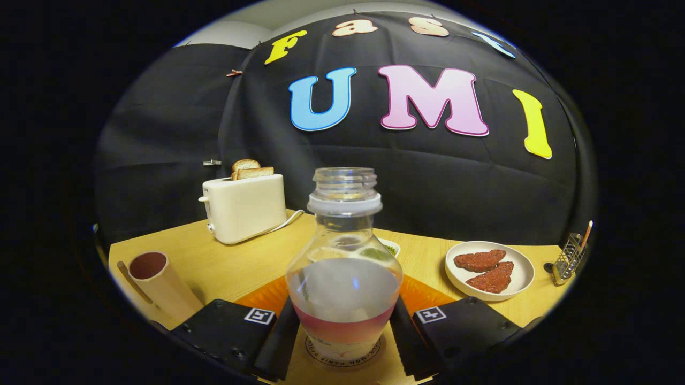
Q: How much distance separates the camera from the cream toaster located at (245, 209)? Don't use digits.
A: thirty-seven centimetres
Q: How much distance separates the camera from the orange mat located at (264, 297)? Don't use digits.
A: nine centimetres
Q: How much distance separates the camera from the spot at pixel (358, 176)? Don't use digits.
A: eight centimetres
Q: How much distance separates the camera from the spot at pixel (408, 239)? Don't use digits.
A: thirty-seven centimetres
Q: How much distance separates the camera from the spot at pixel (389, 227)? Don't use digits.
A: fifty-six centimetres
Q: How much distance separates the camera from the spot at pixel (368, 212)? Don't use digits.
A: eight centimetres
Q: Can you tell how far the spot at pixel (462, 138) is from the camera? Don't use digits.
A: forty centimetres
Q: What is the direct line distance between the cream toaster located at (245, 209) and the spot at pixel (279, 159)? Don't use digits.
A: forty-one centimetres
